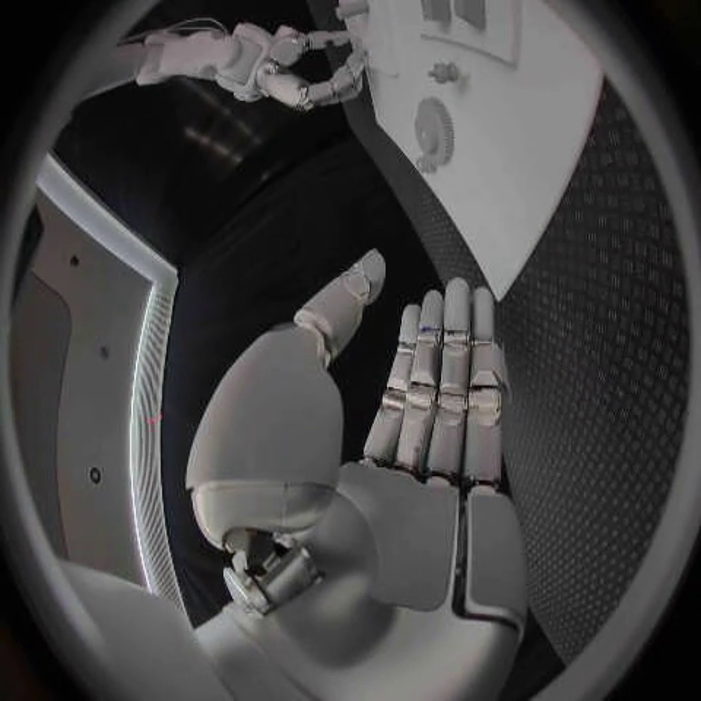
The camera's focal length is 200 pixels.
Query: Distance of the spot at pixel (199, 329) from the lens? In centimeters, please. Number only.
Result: 103.6
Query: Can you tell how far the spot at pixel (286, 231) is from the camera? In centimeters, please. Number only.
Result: 110.0
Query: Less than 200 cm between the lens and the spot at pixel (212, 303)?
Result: yes
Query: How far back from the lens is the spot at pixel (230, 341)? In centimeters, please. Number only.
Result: 94.7
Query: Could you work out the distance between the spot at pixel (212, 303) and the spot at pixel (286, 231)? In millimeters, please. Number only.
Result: 622
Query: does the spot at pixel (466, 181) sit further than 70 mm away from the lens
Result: yes
